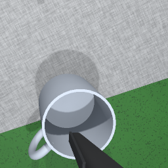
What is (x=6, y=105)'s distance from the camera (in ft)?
1.057

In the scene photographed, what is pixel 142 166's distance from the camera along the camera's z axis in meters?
0.398

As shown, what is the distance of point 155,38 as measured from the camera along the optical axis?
34.9cm

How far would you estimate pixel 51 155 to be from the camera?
14.10 inches

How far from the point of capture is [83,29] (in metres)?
0.321

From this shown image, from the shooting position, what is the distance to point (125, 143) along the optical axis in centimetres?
38.1

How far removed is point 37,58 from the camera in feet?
1.035
